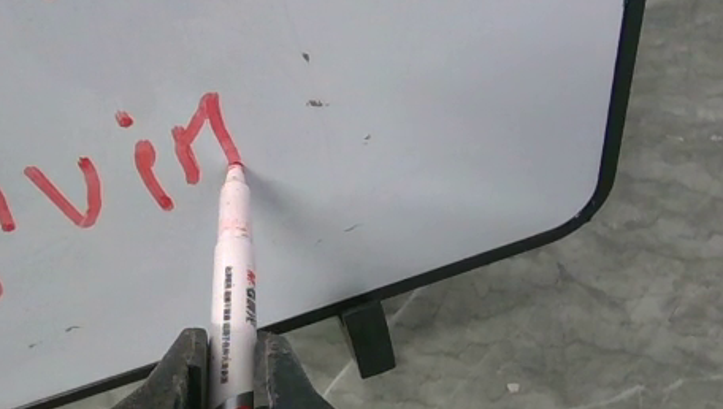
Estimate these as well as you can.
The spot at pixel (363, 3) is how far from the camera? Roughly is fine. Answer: 16 cm
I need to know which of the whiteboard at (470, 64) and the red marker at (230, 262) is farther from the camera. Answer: the whiteboard
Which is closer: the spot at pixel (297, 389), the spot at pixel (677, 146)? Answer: the spot at pixel (297, 389)
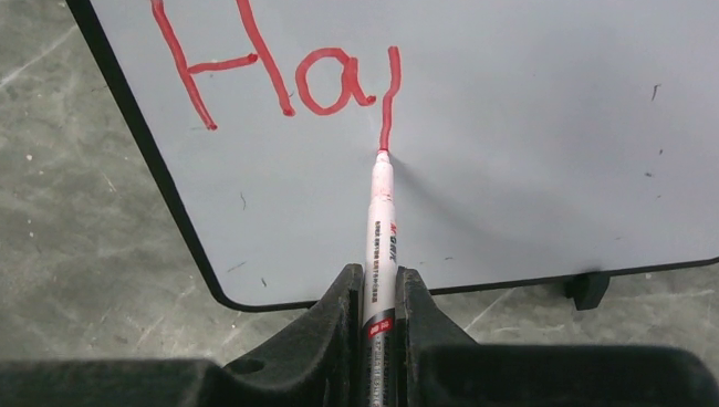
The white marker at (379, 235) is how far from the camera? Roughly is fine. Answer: 15 cm
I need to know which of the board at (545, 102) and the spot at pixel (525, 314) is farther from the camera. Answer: the spot at pixel (525, 314)
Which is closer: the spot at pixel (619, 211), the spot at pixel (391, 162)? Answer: the spot at pixel (391, 162)
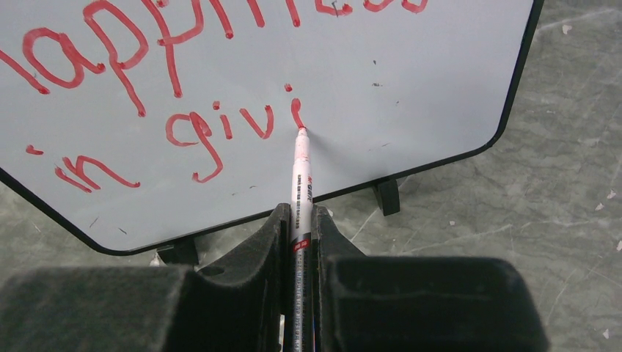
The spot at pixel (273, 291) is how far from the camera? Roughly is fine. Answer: 9 cm
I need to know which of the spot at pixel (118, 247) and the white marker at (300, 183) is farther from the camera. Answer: the spot at pixel (118, 247)
